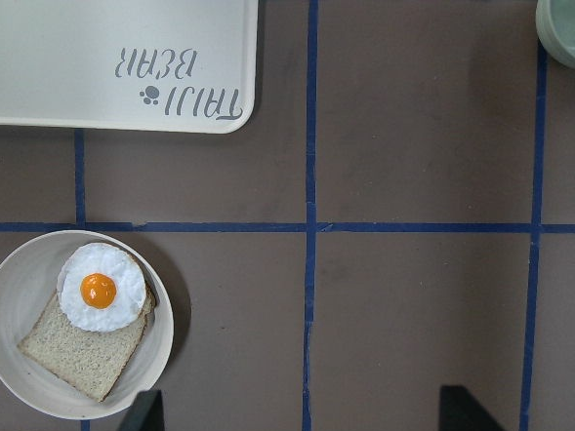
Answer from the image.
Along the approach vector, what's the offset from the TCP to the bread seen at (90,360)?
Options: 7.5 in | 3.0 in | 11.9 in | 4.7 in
11.9 in
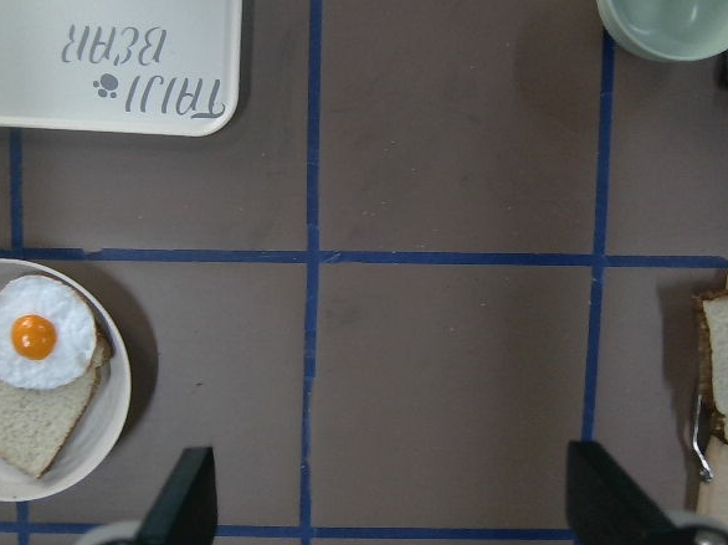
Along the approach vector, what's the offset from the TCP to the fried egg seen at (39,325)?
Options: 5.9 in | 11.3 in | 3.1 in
11.3 in
